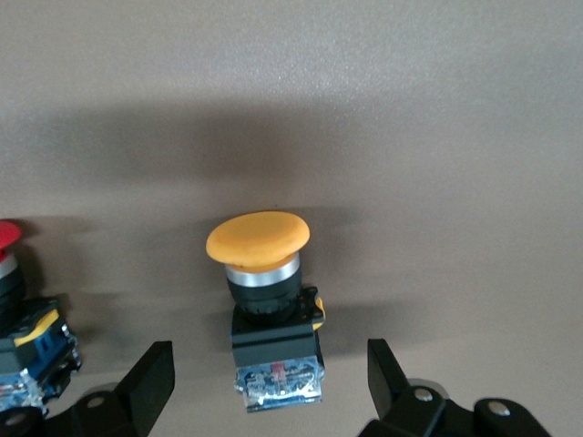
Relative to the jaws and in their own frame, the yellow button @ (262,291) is zero centimetres left, three centimetres up and two centimetres back.
